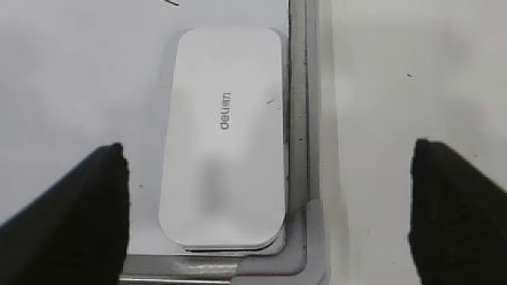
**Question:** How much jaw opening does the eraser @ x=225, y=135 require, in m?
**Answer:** The eraser @ x=225, y=135: about 0.061 metres.

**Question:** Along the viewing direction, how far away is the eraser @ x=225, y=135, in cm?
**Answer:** The depth is 29.2 centimetres.

